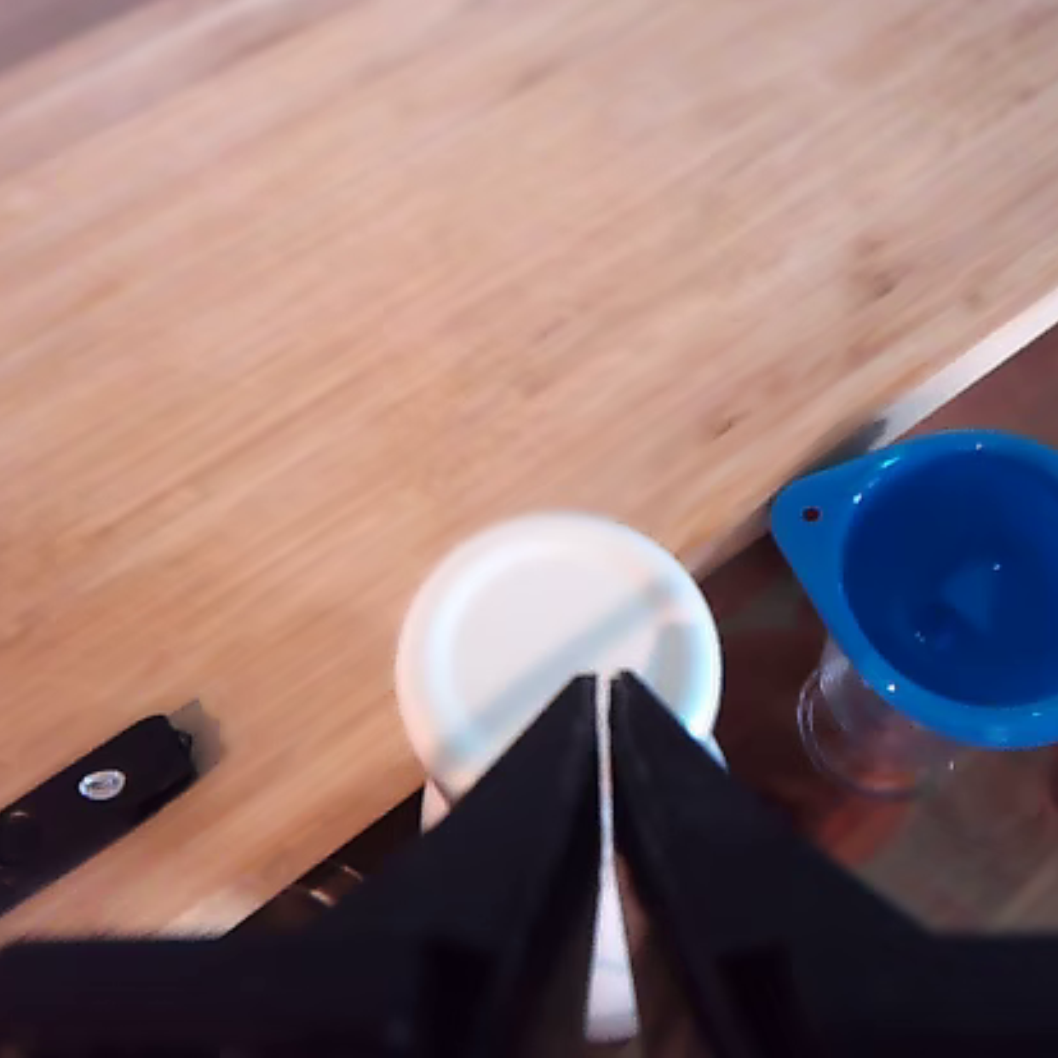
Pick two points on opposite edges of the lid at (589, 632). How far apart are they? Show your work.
True size ≈ 4.4 cm
Opposite edges: (397, 678), (706, 605)
Apparent size = √((706 - 397)² + (678 - 605)²) = 318 px
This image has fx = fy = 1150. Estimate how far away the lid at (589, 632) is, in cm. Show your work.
Depth = focal length · true size / apparent size = 1150 · 4.4 / 318 = 15.9 cm
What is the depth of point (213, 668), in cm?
28.5
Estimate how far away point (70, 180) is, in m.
0.37
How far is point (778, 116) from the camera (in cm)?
37.1
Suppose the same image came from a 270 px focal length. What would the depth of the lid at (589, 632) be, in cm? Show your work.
Depth = focal length · true size / apparent size = 270 · 4.4 / 318 = 3.7 cm
